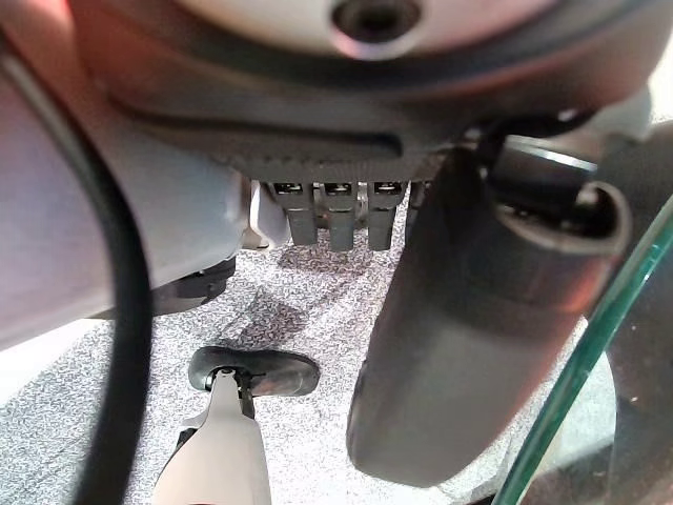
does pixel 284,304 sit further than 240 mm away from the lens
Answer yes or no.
yes
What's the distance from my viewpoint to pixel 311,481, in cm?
62.2 cm
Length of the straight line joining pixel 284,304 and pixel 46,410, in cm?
44.0 cm
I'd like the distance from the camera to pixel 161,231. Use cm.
7.6 cm
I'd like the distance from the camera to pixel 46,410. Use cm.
52.7 cm
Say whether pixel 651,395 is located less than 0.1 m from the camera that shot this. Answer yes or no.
no
